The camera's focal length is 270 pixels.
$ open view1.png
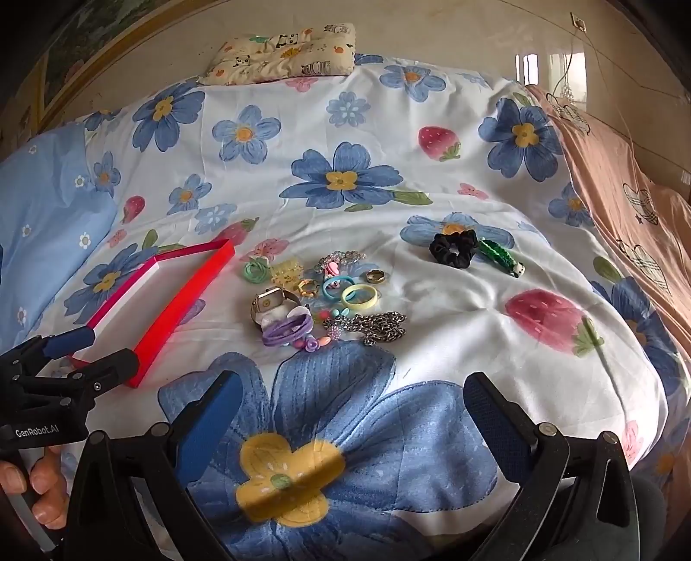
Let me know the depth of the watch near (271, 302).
0.288 meters
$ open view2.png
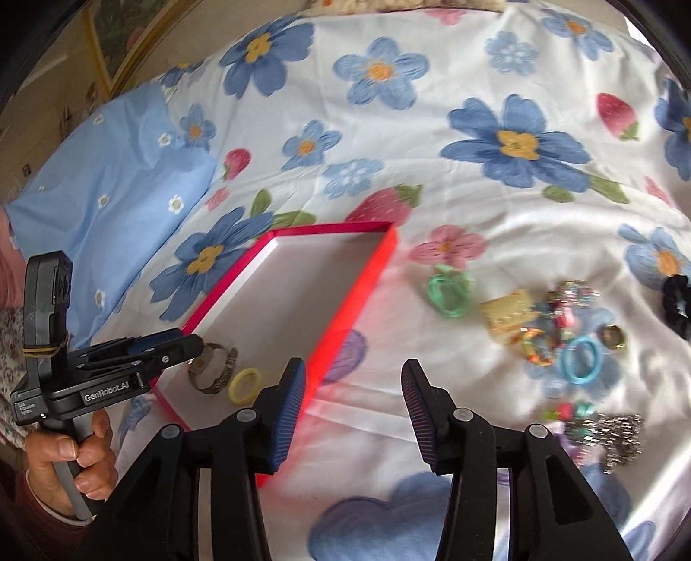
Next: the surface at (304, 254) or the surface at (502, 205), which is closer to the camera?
the surface at (502, 205)
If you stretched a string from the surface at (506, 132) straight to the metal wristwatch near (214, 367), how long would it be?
0.581 meters
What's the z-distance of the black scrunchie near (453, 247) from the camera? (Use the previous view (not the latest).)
0.335 meters
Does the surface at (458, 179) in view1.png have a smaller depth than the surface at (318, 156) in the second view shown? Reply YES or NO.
NO
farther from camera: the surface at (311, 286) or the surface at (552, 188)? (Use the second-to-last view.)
the surface at (552, 188)
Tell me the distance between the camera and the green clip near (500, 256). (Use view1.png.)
0.312 meters
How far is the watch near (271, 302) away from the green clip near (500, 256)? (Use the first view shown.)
0.296 meters
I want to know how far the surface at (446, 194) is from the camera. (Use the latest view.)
0.322 meters
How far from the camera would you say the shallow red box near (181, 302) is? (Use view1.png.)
0.284 meters
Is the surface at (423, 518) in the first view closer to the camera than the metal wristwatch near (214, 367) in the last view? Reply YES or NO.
YES
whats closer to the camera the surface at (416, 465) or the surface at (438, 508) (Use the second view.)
the surface at (438, 508)
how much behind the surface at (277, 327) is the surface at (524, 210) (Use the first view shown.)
0.288 meters
